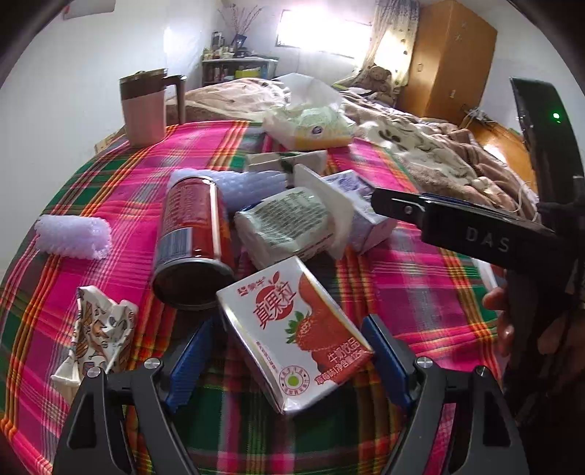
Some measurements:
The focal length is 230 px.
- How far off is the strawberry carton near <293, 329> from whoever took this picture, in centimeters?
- 9.6 centimeters
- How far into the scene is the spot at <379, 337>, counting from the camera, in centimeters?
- 9.3 centimeters
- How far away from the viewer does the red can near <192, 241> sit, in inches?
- 4.3 inches
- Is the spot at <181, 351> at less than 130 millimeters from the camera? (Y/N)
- Y
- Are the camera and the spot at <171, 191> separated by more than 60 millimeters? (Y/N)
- Y
